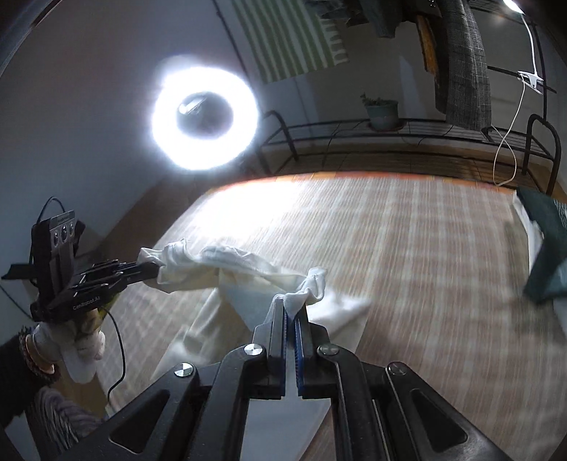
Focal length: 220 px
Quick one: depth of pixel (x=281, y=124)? About 46.6 inches.
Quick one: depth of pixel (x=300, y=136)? About 47.4 inches.
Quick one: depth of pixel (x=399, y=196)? About 13.4 inches.
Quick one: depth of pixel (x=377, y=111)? About 29.7 inches.
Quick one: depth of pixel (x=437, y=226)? About 10.5 inches.
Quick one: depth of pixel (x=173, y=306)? About 13.9 inches.
